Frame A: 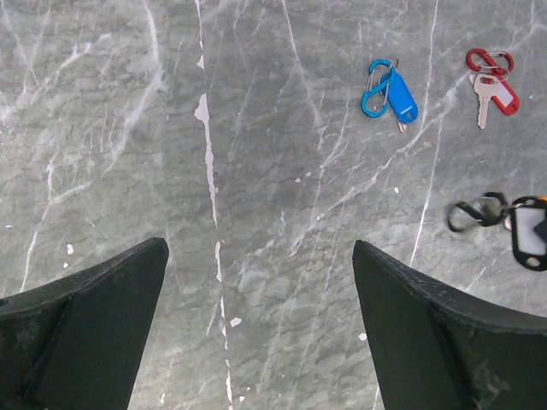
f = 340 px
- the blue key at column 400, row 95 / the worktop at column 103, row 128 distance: 244mm
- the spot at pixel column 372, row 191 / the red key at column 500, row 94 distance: 175mm
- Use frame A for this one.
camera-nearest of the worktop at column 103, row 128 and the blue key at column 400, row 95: the worktop
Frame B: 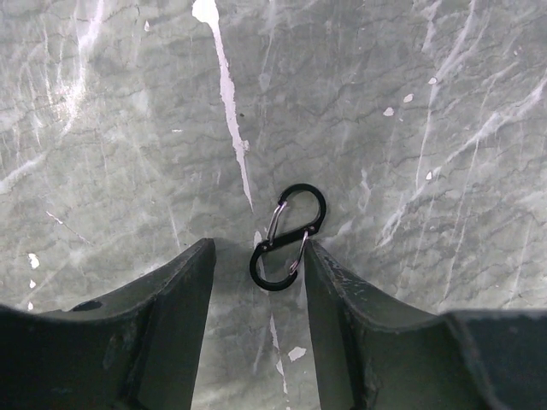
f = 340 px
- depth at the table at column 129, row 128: 145mm
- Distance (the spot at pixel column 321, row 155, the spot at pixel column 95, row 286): 119mm
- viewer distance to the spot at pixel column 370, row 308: 80mm
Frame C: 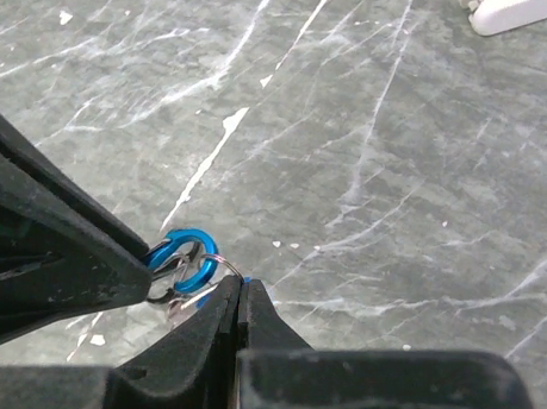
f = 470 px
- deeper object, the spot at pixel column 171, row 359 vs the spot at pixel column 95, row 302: the spot at pixel column 95, row 302
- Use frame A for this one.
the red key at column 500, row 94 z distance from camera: 329mm
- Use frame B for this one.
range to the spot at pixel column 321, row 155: 151mm
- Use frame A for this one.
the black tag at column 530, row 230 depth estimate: 195mm
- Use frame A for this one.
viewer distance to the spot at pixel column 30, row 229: 223mm
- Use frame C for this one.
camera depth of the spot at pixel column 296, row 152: 302mm
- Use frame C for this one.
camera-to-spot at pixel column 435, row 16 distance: 327mm
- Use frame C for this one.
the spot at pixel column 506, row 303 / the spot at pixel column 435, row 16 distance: 196mm
